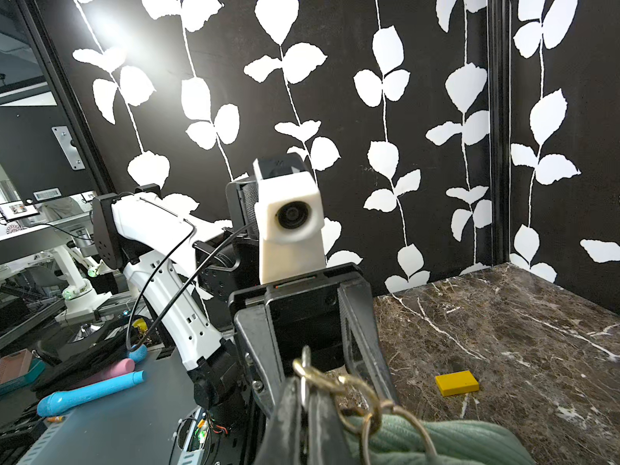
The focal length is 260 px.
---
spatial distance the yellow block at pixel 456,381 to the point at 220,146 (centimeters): 68.1
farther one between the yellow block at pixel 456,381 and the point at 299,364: yellow block at pixel 456,381
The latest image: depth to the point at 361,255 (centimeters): 76.7
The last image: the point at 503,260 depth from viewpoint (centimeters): 77.2
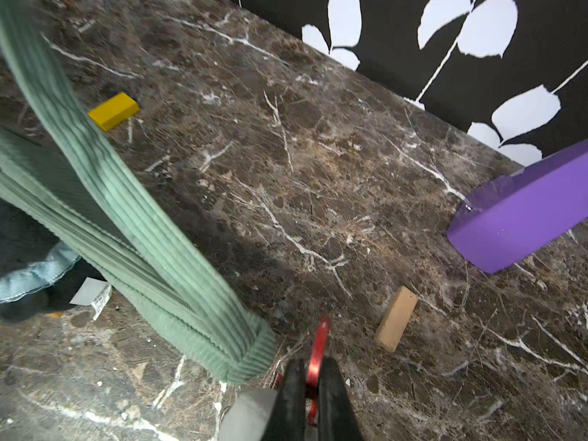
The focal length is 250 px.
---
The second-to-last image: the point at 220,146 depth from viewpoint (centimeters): 65.7
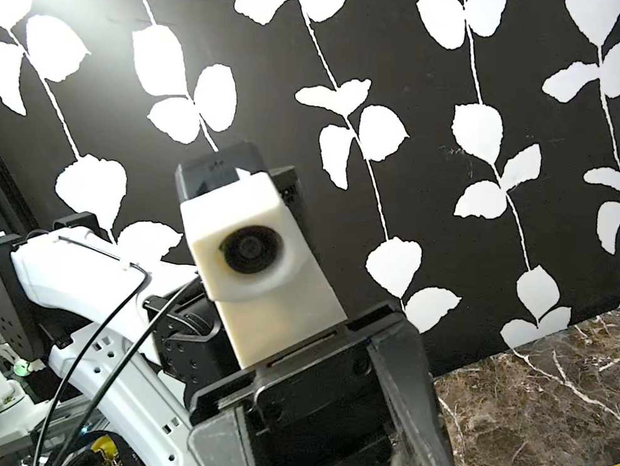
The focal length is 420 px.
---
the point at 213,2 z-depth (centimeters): 66.5
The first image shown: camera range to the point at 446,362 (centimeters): 49.9
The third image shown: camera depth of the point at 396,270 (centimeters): 71.5
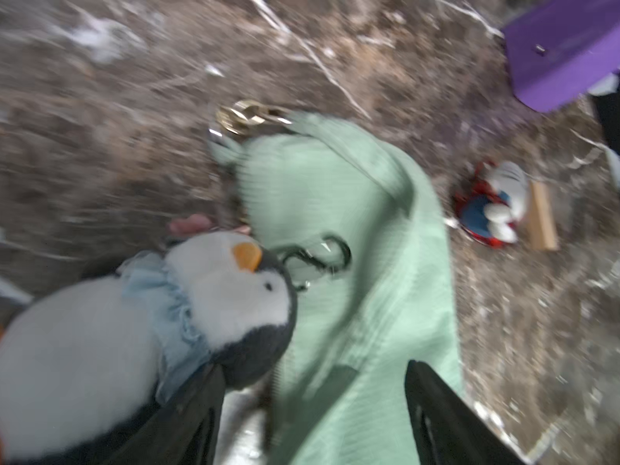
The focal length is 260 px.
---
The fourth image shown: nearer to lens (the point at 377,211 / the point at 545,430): point at 377,211
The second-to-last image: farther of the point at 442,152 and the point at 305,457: point at 442,152
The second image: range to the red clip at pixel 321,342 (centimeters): 9.1
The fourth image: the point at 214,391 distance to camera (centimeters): 8.7
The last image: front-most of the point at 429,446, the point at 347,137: point at 429,446
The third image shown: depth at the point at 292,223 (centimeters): 14.7
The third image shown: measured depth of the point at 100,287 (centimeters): 36.5
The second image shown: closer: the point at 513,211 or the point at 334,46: point at 513,211
